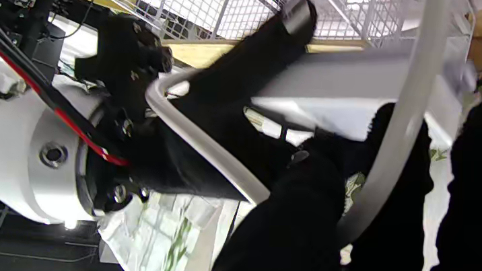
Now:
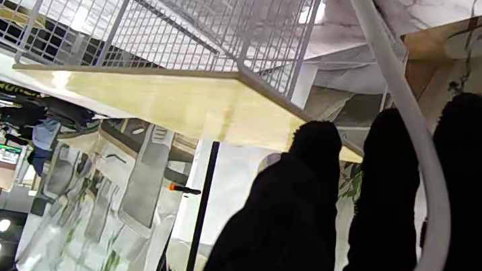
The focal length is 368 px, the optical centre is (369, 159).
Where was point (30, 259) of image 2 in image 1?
[111, 224]
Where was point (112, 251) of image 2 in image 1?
[185, 218]
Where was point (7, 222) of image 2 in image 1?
hidden
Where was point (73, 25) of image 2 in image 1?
[169, 8]
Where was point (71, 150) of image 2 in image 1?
hidden
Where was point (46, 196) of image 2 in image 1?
hidden
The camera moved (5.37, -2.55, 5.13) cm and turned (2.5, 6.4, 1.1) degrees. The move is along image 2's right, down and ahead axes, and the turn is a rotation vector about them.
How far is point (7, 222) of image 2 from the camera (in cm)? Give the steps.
Match in image 1: hidden, so can't triangulate
Depth by eye ≈ 496.4 cm
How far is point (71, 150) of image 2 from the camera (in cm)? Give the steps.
Match in image 1: hidden, so can't triangulate
Depth by eye ≈ 266.7 cm
